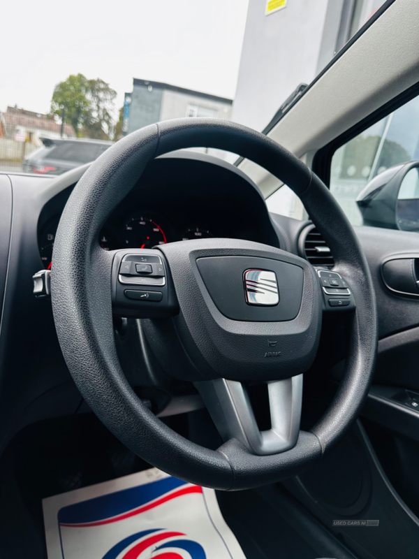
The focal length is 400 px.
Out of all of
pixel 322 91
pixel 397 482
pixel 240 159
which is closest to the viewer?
pixel 397 482

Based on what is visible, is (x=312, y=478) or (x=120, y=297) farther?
(x=312, y=478)

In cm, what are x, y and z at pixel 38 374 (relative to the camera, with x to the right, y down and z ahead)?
(-41, 23, 96)

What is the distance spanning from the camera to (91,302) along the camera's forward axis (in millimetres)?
557

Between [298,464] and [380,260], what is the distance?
69 centimetres

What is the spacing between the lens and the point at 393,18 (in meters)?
1.00

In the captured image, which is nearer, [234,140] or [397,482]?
[234,140]

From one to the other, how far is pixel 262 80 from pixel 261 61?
0.23 meters

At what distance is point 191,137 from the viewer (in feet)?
2.26

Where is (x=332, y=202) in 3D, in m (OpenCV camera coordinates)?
(0.26, -0.16, 0.85)

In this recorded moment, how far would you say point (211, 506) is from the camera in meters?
1.13

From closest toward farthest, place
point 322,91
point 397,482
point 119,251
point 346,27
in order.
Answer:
point 119,251 → point 397,482 → point 322,91 → point 346,27

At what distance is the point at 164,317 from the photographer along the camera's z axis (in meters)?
0.66

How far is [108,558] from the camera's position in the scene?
3.26ft

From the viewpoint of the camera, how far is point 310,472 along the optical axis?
112 centimetres

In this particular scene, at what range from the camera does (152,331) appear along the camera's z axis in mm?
722

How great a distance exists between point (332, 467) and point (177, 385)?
0.54 m

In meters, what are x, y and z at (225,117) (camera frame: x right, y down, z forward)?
(0.03, -0.31, 0.76)

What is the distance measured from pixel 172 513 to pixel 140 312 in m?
0.76

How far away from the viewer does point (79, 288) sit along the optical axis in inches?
21.6

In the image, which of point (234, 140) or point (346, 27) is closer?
point (234, 140)

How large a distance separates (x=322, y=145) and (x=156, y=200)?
69 centimetres

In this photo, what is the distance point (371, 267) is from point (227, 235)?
0.42 metres
